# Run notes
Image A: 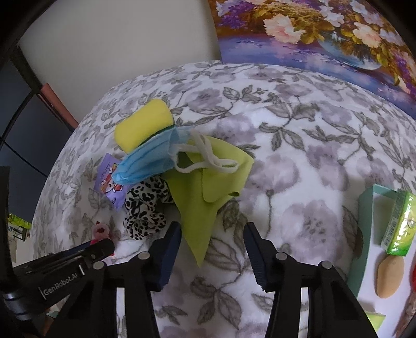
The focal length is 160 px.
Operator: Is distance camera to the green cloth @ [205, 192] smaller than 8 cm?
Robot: No
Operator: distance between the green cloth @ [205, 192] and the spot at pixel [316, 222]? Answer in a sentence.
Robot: I'd say 10.9 cm.
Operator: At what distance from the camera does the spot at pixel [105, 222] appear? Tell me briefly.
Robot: Somewhere near 18.3 cm.
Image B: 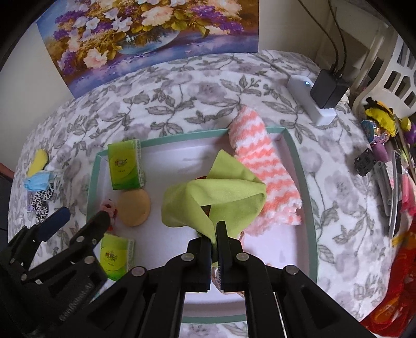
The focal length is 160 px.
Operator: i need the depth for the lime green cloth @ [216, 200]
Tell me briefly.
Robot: 12.5 cm, roughly.
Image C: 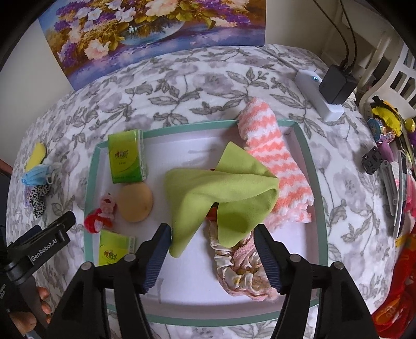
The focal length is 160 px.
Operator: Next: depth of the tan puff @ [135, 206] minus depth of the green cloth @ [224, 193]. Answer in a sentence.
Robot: I'd say 5.8 cm.
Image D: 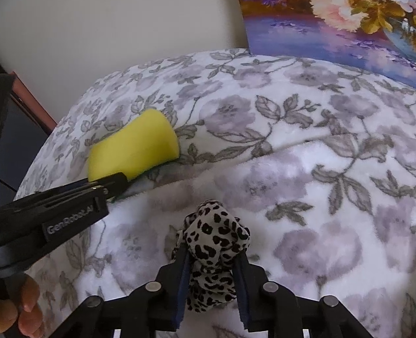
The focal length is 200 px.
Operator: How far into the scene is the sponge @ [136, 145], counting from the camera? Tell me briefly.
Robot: 19.0 cm.
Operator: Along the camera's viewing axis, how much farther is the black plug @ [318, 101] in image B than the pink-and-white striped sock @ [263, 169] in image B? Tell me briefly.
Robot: About 2.8 cm further away.
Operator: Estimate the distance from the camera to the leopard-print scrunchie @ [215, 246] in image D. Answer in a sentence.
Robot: The depth is 9.7 cm.
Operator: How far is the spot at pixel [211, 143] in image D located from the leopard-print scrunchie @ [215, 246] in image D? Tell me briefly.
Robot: Somewhere around 13.4 cm.
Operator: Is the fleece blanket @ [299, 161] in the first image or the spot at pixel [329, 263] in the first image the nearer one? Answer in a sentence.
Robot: The nearer one is the spot at pixel [329, 263] in the first image.
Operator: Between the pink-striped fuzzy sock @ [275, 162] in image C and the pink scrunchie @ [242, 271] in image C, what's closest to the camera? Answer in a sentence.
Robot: The nearer one is the pink scrunchie.
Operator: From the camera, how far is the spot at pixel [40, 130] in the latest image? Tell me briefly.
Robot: Close to 98.3 cm.
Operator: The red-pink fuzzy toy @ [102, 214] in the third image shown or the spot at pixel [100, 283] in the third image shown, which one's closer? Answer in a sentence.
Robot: The spot at pixel [100, 283] in the third image shown is in front.
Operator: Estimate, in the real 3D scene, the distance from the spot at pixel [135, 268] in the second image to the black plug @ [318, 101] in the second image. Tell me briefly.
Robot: Approximately 32.0 cm.
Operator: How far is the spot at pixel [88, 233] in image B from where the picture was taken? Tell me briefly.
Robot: Somewhere near 9.6 cm.
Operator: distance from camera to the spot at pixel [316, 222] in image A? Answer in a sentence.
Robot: That's 12.5 cm.
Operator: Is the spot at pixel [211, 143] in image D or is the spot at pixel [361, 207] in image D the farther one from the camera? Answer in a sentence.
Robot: I'd go with the spot at pixel [211, 143] in image D.
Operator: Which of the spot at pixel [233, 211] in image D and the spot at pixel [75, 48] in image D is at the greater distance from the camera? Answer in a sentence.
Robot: The spot at pixel [75, 48] in image D is more distant.
